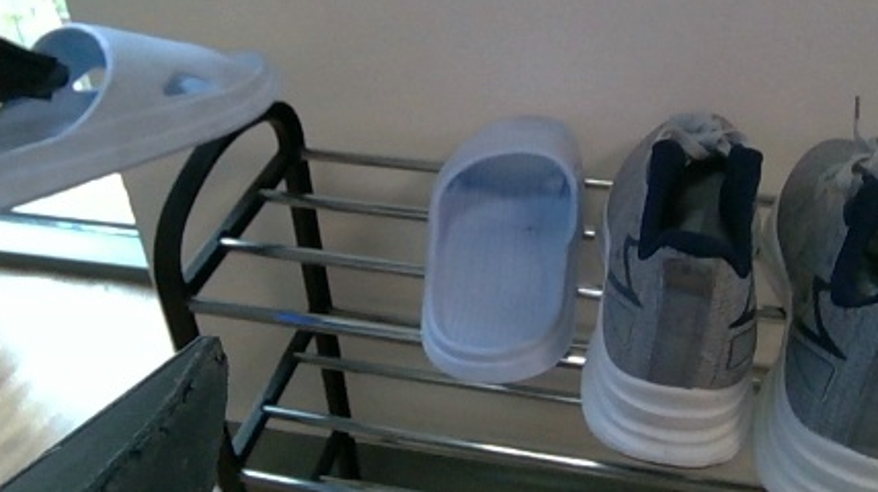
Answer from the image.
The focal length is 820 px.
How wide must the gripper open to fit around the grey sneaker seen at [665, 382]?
Around 0.074 meters.
